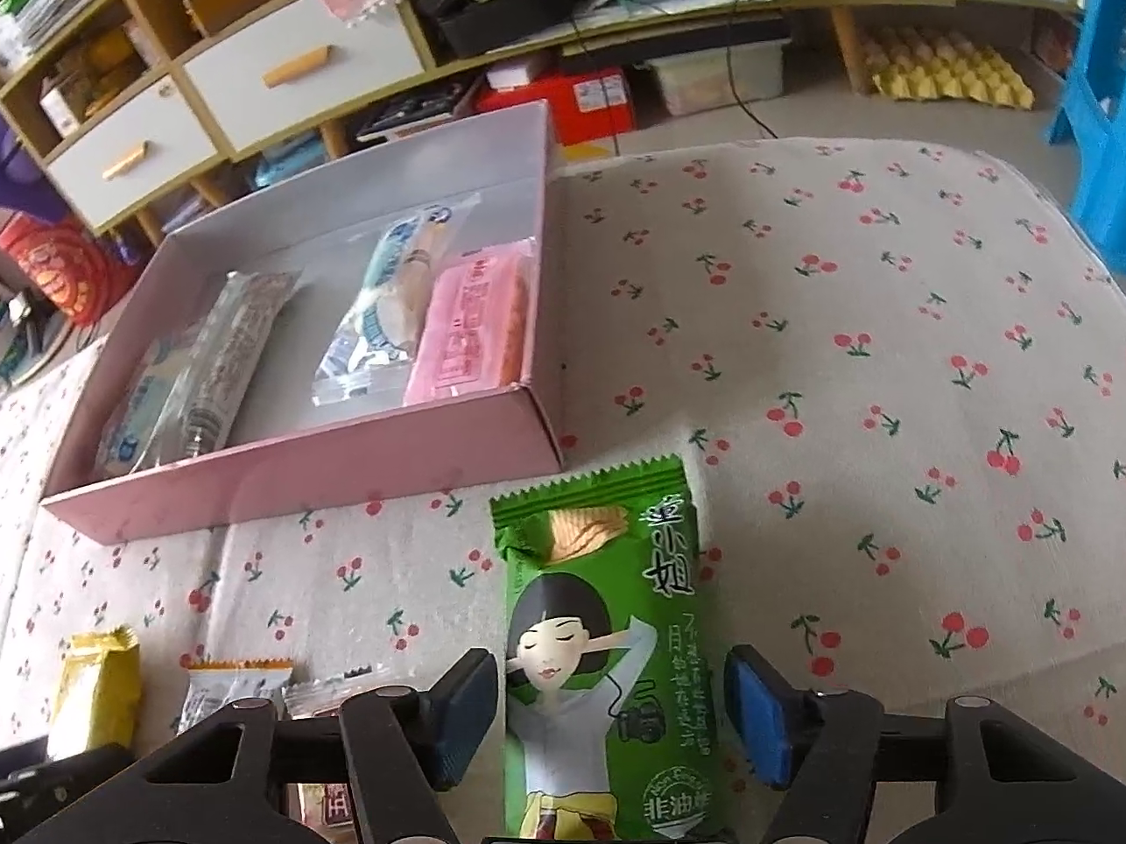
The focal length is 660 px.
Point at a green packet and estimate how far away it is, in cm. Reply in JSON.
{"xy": [608, 756], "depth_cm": 11.4}
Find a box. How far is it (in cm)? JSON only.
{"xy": [296, 455], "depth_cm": 20.0}
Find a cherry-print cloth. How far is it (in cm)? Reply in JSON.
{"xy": [958, 474], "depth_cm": 18.5}
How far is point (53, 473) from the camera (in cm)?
22.5
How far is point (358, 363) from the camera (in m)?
0.24
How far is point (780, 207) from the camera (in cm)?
26.4
